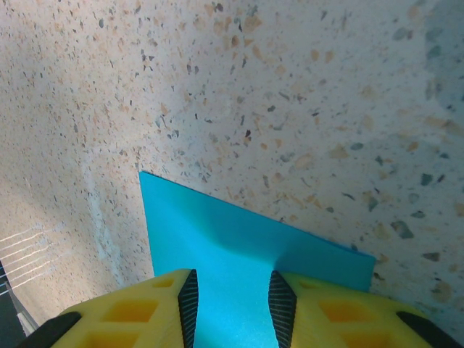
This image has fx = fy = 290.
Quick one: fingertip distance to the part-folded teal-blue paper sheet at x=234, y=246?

The fingertips are 12 millimetres from the part-folded teal-blue paper sheet at x=234, y=246.

